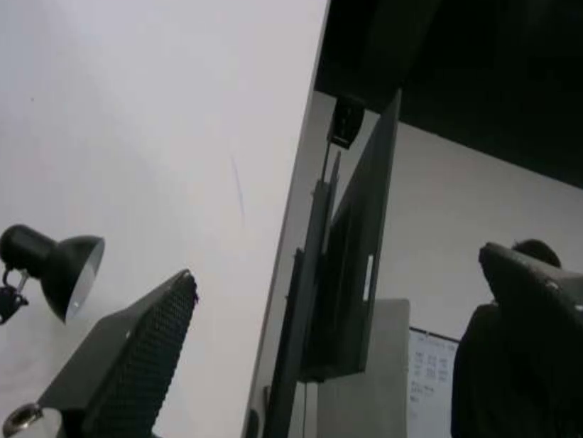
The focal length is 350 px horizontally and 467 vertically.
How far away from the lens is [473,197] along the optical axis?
118.91 inches

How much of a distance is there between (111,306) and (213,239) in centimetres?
23.8

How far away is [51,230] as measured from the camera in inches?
30.43

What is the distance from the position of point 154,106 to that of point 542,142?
3.449 meters

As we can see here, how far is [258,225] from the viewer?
32.03 inches

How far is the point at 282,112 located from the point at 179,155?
0.868ft

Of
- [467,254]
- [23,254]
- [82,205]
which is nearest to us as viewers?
[23,254]

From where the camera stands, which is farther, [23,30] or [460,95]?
[460,95]

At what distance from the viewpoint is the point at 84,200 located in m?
0.796

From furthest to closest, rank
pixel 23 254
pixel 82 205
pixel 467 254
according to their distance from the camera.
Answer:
pixel 467 254
pixel 82 205
pixel 23 254

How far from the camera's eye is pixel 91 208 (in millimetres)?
793

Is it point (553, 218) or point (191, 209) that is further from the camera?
point (553, 218)

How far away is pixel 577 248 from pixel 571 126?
82.9 centimetres

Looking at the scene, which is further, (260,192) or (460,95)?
(460,95)

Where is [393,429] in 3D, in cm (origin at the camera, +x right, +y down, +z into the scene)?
(46.2, 71.5, 152.0)

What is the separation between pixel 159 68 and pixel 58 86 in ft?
0.771

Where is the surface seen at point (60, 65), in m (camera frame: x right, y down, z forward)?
(-0.564, -0.281, 0.870)

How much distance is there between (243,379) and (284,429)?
0.604 feet

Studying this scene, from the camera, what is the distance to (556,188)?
315.4cm

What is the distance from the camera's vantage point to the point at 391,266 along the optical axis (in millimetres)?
2768

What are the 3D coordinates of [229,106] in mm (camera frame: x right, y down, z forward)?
(-155, -211, 882)

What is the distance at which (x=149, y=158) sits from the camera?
833 millimetres

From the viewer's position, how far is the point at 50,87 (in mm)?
854
